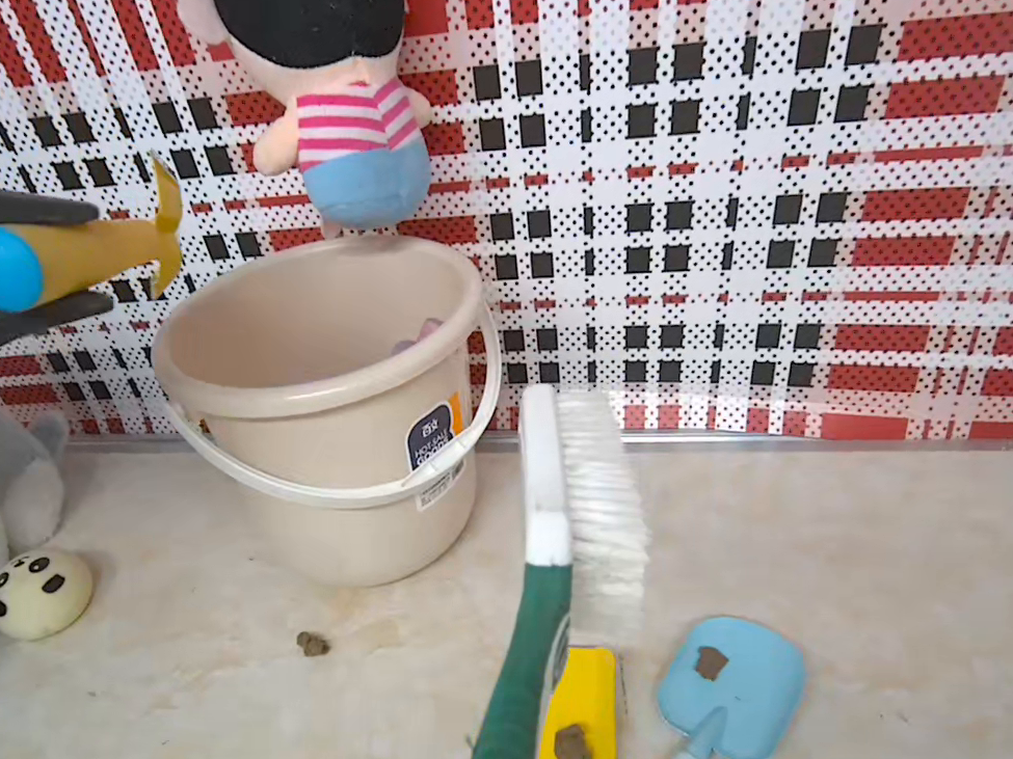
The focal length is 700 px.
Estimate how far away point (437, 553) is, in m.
0.518
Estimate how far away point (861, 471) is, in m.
0.556
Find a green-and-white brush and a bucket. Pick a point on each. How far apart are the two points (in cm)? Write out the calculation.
Green-and-white brush: at (585, 514), depth ~ 15.9 cm
Bucket: at (342, 502), depth ~ 42.2 cm
Offset across the image ~ 10.6 cm
Depth offset = 42.2 - 15.9 = 26.3 cm
Total distance = sqrt(offset across the image**2 + depth offset**2) = sqrt(10.6**2 + 26.3**2) = 28.4 cm
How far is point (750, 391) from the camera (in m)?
0.627
